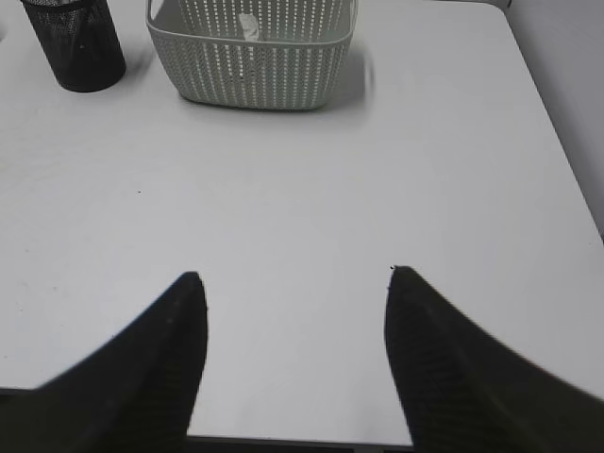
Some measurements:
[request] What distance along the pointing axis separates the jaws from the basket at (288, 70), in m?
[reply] 0.362 m
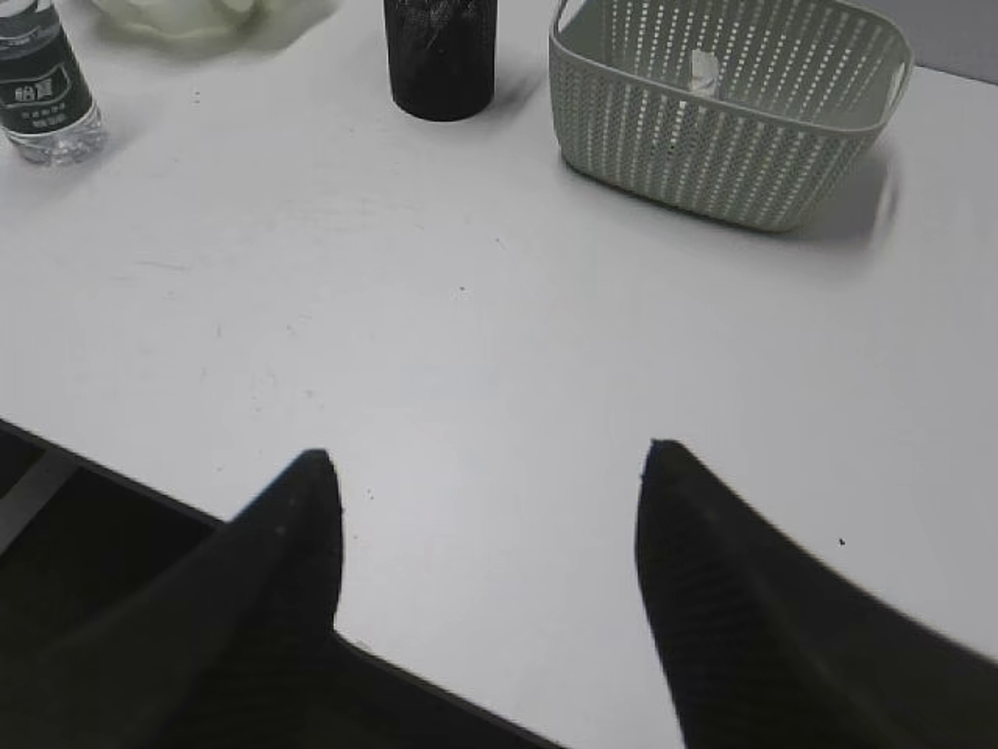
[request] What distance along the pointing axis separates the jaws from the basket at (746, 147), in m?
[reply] 0.333 m
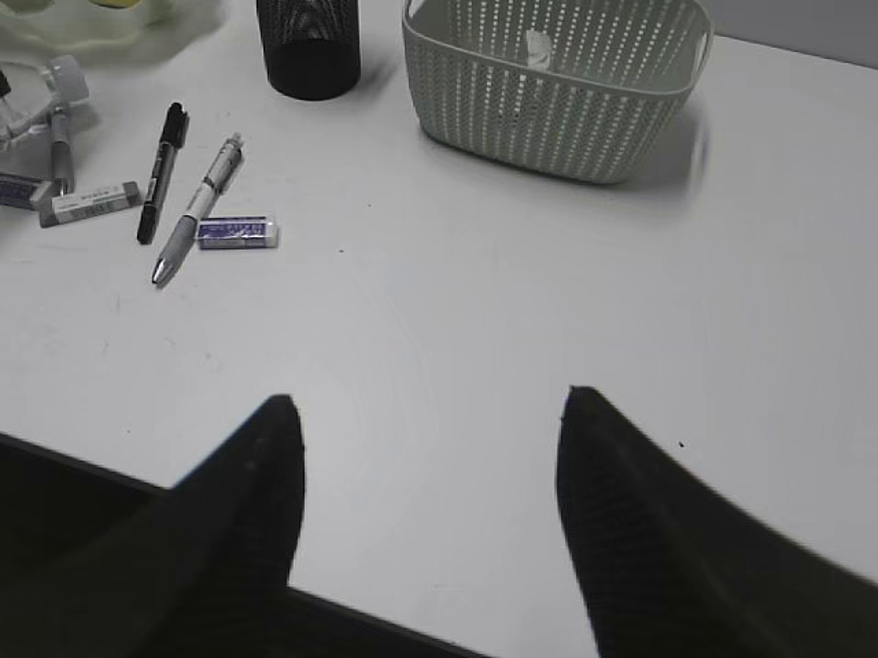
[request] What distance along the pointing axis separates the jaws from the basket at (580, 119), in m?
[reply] 0.349 m
